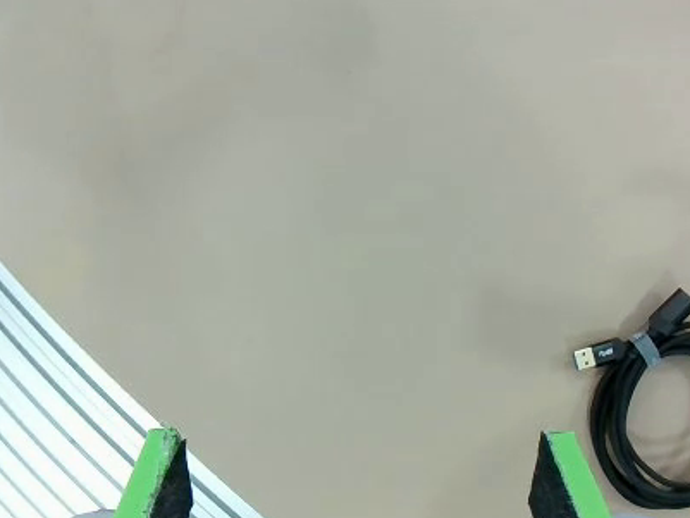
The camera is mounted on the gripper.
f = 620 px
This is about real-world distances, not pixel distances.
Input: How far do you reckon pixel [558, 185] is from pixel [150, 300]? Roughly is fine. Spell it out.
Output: Twenty-eight centimetres.
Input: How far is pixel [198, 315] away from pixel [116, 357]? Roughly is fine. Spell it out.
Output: Seven centimetres.
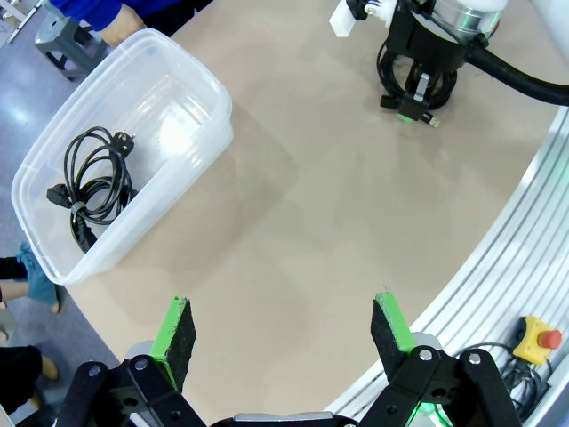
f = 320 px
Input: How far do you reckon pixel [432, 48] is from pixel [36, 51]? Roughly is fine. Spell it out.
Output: Two hundred seventy-one centimetres.
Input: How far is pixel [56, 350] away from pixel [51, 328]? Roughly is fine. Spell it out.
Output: Thirteen centimetres.
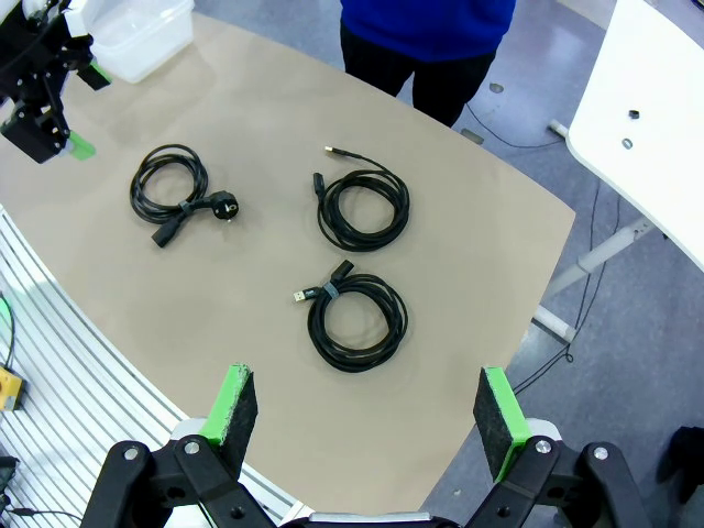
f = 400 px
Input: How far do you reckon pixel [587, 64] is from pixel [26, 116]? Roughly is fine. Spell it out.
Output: Two hundred eighty-eight centimetres.
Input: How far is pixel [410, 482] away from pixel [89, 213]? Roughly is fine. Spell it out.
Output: Sixty-three centimetres.
